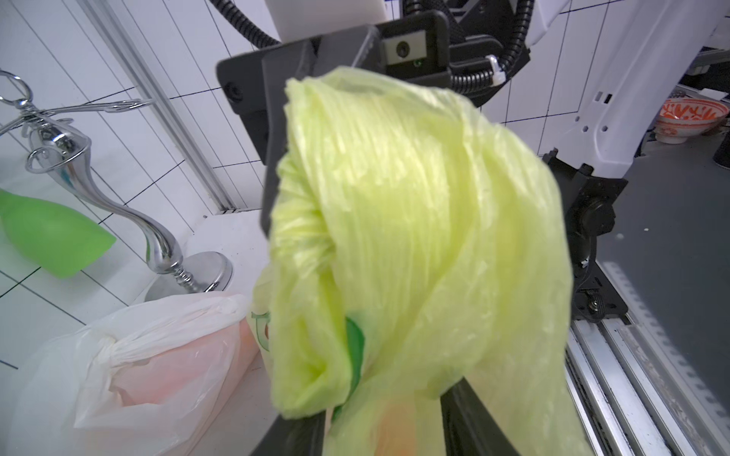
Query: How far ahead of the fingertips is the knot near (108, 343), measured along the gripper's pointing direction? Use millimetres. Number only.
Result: 134
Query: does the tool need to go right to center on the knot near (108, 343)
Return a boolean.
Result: False
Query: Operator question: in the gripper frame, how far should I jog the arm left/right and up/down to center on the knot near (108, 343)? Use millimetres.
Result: 295 left; 142 down
